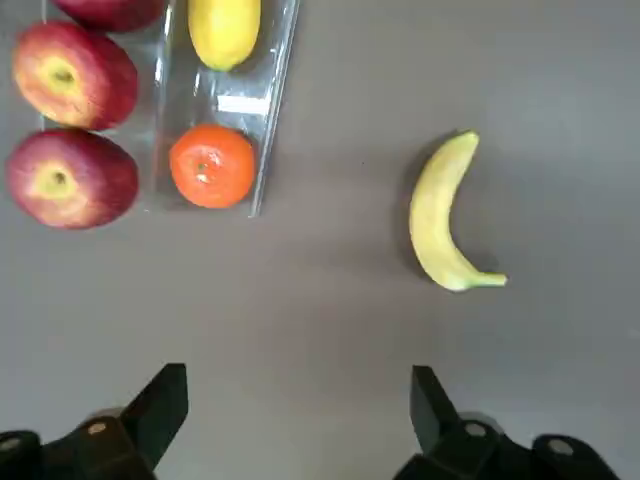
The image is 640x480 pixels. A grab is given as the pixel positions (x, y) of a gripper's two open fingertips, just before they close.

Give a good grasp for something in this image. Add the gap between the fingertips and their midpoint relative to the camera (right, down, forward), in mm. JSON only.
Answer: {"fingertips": [[207, 210], [212, 117]], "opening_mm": 86, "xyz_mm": [-104, -74, 360]}

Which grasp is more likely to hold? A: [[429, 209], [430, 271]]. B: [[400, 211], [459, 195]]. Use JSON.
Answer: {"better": "B", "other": "too_narrow"}

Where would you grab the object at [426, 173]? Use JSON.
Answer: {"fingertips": [[399, 236], [455, 219]]}

